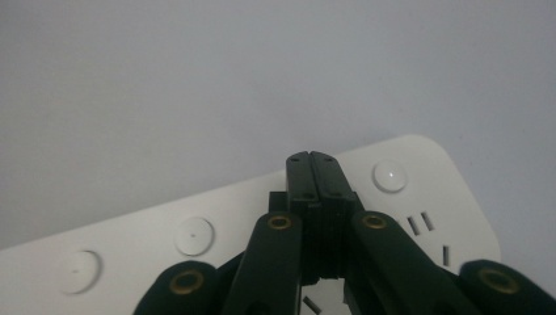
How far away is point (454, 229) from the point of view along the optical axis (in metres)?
0.113

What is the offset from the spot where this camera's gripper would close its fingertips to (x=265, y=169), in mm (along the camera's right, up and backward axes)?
(-15, 0, -43)

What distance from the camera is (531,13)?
0.703 feet

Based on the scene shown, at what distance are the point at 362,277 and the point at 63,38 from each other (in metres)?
0.231

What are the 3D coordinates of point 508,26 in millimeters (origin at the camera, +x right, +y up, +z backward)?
(169, 96, -208)

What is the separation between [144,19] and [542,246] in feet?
0.898

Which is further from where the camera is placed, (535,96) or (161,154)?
(535,96)

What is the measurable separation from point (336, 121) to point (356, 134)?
0.045 feet

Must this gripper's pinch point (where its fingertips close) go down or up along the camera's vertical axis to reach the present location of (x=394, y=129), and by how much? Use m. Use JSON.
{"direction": "up", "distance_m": 0.023}

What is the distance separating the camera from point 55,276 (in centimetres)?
10.2

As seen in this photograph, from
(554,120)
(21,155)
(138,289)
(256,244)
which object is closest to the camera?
(256,244)

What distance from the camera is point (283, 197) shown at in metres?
0.085

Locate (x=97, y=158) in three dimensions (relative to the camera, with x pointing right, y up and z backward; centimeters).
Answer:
(-9.8, -0.1, -15.4)

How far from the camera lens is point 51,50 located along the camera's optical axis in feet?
0.604

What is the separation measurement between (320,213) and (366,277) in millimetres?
18

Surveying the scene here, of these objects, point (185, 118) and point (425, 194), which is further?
point (185, 118)

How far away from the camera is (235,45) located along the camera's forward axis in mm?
192

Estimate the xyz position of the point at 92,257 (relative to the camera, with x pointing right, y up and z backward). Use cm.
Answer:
(-6.8, -3.7, -10.4)

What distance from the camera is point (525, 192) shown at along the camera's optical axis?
155mm

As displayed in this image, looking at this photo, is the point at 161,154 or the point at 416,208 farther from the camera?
the point at 161,154

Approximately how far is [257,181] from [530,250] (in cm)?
14.2

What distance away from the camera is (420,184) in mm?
121

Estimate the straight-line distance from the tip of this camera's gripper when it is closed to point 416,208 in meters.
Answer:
0.050

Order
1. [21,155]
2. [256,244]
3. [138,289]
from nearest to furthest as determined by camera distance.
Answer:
1. [256,244]
2. [138,289]
3. [21,155]

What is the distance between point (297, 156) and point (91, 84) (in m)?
0.149

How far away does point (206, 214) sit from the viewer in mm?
113

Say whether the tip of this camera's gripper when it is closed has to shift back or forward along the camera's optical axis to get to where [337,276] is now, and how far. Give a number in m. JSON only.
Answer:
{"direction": "back", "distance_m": 0.038}
